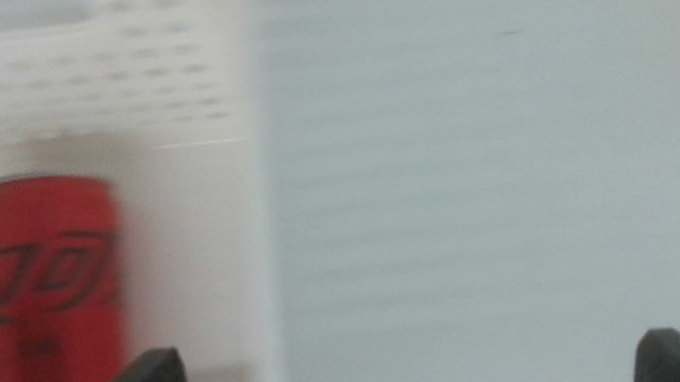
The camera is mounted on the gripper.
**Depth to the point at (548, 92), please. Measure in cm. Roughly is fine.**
38 centimetres.

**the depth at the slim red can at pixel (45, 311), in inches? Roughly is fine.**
11 inches.

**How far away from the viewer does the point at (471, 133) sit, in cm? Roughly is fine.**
38 centimetres.

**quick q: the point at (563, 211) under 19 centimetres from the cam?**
No.

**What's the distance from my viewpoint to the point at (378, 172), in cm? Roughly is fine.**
37 centimetres.

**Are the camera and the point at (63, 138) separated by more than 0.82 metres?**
No.

